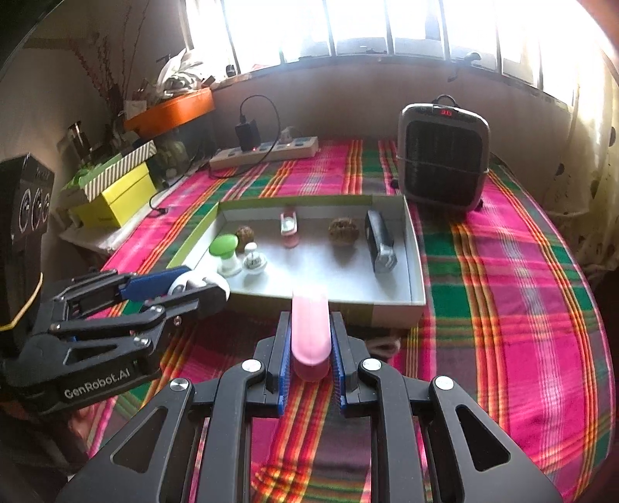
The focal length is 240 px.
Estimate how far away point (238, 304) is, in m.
0.193
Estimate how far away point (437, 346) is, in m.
0.158
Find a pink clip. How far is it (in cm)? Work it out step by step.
Location: (309, 332)
Opposite edges: (291, 335), (330, 335)
Apparent span = 330 - 291 = 39 px
Real span ~ 1.8 cm
Depth = focal length * real span / apparent span = 240 * 1.8 / 39 = 11.1 cm
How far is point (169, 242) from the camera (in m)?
0.323
